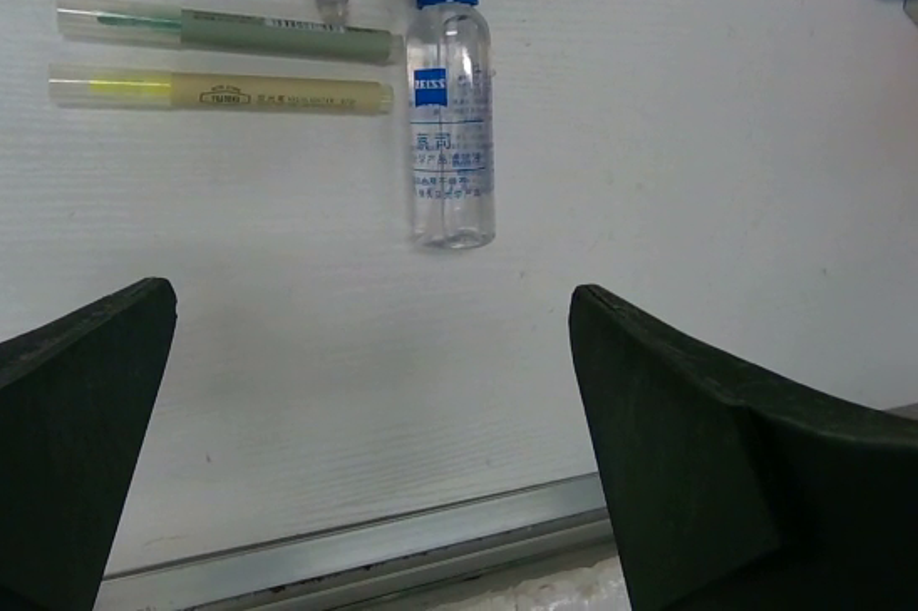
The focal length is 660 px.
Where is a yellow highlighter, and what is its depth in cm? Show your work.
Location: (103, 87)
Edges: (49, 85), (392, 97)
Size in the image = sqrt((392 - 49)^2 + (97 - 85)^2) = 343 px
Actual size: about 11.9 cm
Distance from the camera = focal length * actual size / size in the image = 660 * 11.9 / 343 = 22.9 cm
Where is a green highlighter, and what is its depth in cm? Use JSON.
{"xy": [84, 17], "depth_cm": 21.5}
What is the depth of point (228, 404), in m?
0.25
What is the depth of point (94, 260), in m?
0.23
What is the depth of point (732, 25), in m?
0.31
